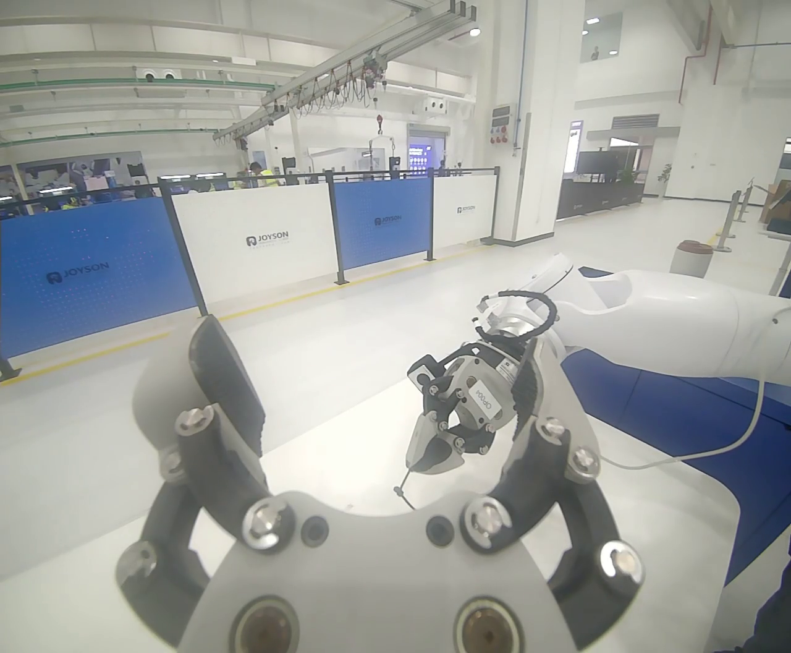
Input: In a horizontally flipped copy of this photo, which side would the white sign at x=248, y=241 be on compared with the white label at x=479, y=393, right or left?
Output: right
Input: Printed on a clear overhead transparency and flipped over, which side of the white sign at x=248, y=241 would the white label at x=479, y=393 show up on, left or right?
Output: left
